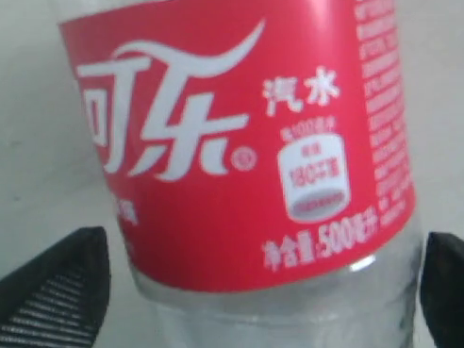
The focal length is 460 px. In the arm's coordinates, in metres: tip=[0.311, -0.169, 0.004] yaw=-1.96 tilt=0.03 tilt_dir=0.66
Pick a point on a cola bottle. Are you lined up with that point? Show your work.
Cola bottle: at (240, 141)
Where the gripper would land: (272, 263)
Offset right in the image ≈ -0.005 m
Offset up in the image ≈ 0.047 m
Image right, in the arm's axes = (cos(yaw), sin(yaw)) = (cos(-1.96), sin(-1.96)) = (-0.379, -0.925)
Image up, in the arm's axes = (-sin(yaw), cos(yaw)) = (0.925, -0.379)
Move = offset right * image right + offset up * image up = -0.005 * (-0.379, -0.925) + 0.047 * (0.925, -0.379) = (0.045, -0.013) m
Goal = tip + move = (0.311, -0.169) + (0.045, -0.013) = (0.356, -0.182) m
Distance to move = sqrt(0.045^2 + (-0.013)^2) = 0.047 m
Lined up (within 0.02 m)? 0.047 >= 0.02, so no
